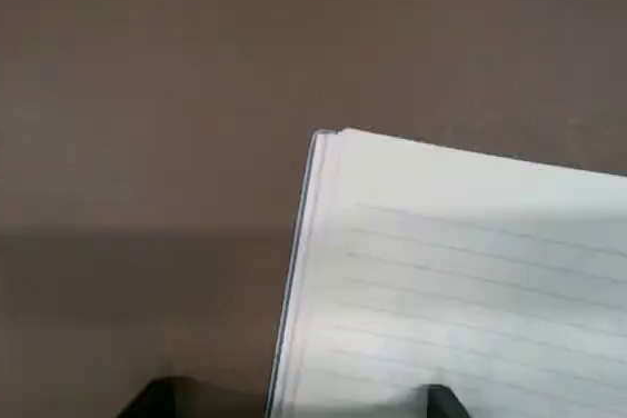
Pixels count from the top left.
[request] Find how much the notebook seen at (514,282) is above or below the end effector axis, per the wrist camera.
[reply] Up: 0.042 meters.
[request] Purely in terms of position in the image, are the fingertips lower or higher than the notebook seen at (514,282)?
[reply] Lower.
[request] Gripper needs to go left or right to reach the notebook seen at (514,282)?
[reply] Right.
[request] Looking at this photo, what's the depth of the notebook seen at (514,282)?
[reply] 0.135 meters.
